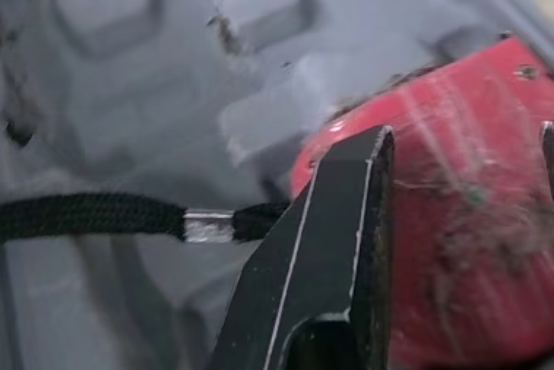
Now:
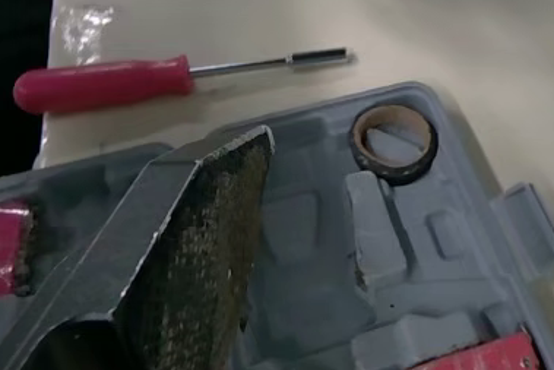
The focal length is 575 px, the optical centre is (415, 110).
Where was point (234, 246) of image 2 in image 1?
on the gripper
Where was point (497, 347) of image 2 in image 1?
[472, 62]
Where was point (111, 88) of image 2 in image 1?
out of view
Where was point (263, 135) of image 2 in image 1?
on the gripper
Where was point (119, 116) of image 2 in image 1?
out of view
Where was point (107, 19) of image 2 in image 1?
out of view
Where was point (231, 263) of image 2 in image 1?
on the gripper
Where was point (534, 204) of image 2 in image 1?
out of view
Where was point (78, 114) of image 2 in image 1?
out of view
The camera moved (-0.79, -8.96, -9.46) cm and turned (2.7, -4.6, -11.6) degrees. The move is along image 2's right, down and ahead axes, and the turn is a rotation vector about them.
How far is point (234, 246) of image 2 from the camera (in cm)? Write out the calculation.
Same point in image 1: it moves with the camera, so can't triangulate
Depth ≈ 8.0 cm
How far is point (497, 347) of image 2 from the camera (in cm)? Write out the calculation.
Same point in image 1: (472, 62)
Lens distortion: small
With the camera's turn undone = (472, 62) rotated by (-2.7, 4.6, 11.6) degrees = (524, 106)
Parallax in y = 106 − 347 = -241 px
Pixels from centre = 106 − 110 = -4 px
Depth = (focal length × move down − pixels from centre × move ahead) / parallax = (575 × (-8.96) − (-4) × (-9.46)) / (-241) = (-5152 − 37.84) / (-241) = -5189.84 / (-241) = 21.5 cm
